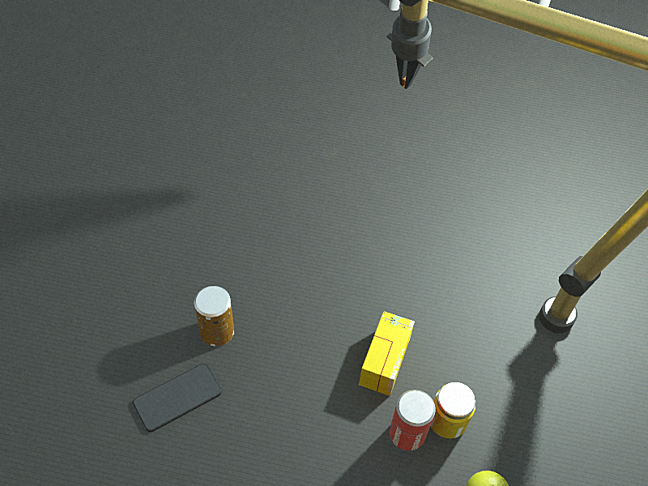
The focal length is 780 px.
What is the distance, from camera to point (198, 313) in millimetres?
1410

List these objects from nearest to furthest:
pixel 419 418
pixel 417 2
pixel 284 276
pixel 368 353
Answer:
pixel 417 2 < pixel 419 418 < pixel 368 353 < pixel 284 276

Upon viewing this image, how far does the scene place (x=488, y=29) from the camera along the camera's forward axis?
81.24 inches

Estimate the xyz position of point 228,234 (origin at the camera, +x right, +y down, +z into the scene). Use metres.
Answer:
(-0.202, -0.018, 1.652)

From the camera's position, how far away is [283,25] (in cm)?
204.4

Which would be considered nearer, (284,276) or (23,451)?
(23,451)

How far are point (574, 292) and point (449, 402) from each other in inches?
12.42

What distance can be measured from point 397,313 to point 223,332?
350mm

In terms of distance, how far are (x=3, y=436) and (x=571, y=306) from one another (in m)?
1.068

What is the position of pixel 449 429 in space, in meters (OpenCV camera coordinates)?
(0.220, 0.329, 1.371)

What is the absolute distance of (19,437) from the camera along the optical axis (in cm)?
138.2

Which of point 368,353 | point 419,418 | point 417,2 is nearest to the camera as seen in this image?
point 417,2

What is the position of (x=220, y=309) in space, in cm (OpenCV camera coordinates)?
(-18.7, 11.9, 140.7)

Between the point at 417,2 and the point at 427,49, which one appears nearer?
the point at 417,2

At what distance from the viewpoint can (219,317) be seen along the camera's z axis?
4.623 ft

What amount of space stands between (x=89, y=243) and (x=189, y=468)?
0.538 metres

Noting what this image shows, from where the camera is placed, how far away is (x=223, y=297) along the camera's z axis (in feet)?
4.661

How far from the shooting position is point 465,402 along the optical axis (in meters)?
1.345

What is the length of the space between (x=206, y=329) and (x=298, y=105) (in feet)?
2.210

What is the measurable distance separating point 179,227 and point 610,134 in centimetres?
103.7

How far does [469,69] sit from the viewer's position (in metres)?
1.972

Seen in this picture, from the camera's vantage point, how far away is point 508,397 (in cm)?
146.0

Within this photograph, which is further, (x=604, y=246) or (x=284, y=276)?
(x=284, y=276)
